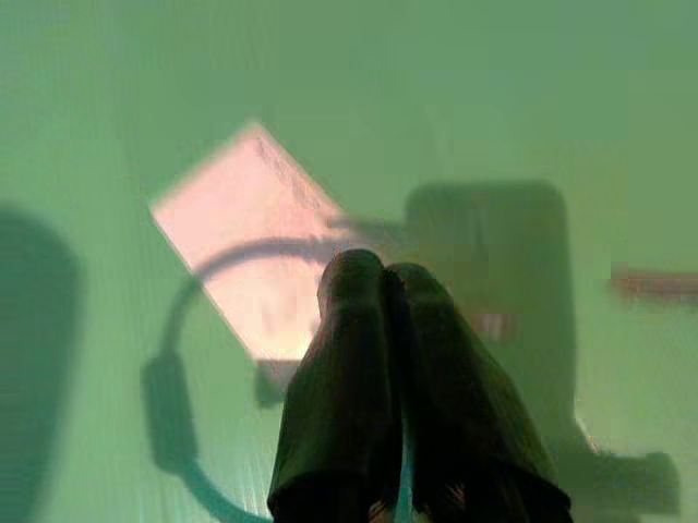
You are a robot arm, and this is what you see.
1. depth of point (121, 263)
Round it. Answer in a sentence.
The depth at point (121, 263) is 14 cm.
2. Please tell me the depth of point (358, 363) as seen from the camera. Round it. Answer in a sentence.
The distance between the lens and point (358, 363) is 6 cm.
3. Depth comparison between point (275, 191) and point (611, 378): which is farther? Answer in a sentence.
Given point (275, 191) and point (611, 378), the farther one from the lens is point (275, 191).
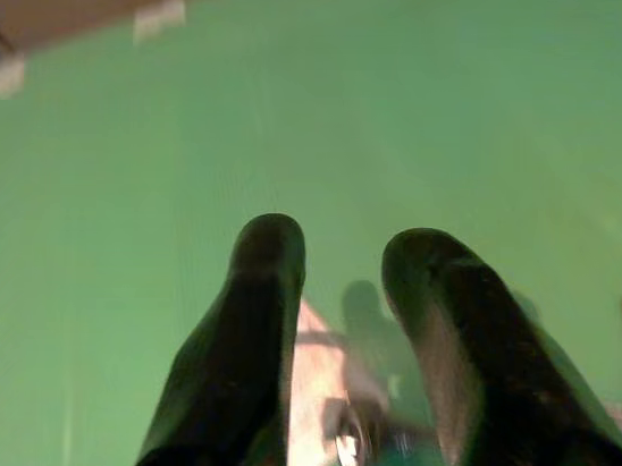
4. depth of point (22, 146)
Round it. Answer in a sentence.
The depth at point (22, 146) is 31 cm.
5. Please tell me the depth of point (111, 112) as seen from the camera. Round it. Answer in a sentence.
The distance between the lens and point (111, 112) is 31 cm.
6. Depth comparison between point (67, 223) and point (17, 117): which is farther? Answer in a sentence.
Given point (67, 223) and point (17, 117), the farther one from the lens is point (17, 117).
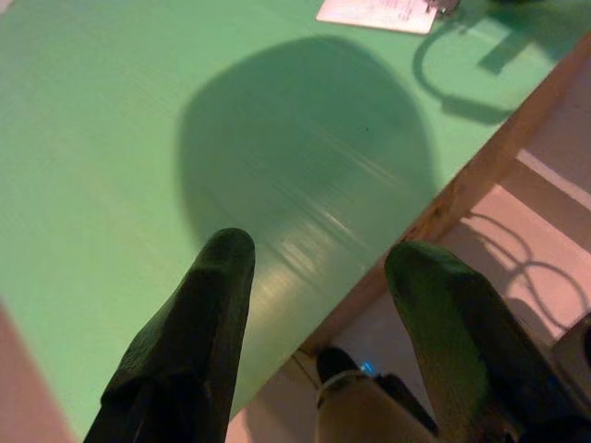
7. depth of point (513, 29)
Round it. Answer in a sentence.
The depth at point (513, 29) is 24 cm.
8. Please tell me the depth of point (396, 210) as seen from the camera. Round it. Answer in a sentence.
The distance between the lens and point (396, 210) is 20 cm.
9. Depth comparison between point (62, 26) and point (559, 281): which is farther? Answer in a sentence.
Given point (62, 26) and point (559, 281), the farther one from the lens is point (559, 281).
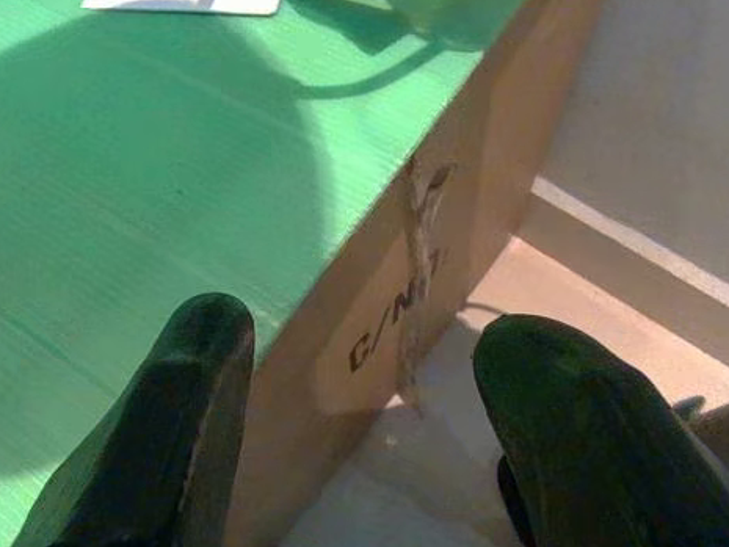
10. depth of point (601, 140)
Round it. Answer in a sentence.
The depth at point (601, 140) is 61 cm.
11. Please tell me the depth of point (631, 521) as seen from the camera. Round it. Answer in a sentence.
The distance between the lens and point (631, 521) is 6 cm.
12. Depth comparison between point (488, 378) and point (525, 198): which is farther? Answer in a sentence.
Given point (488, 378) and point (525, 198), the farther one from the lens is point (525, 198).
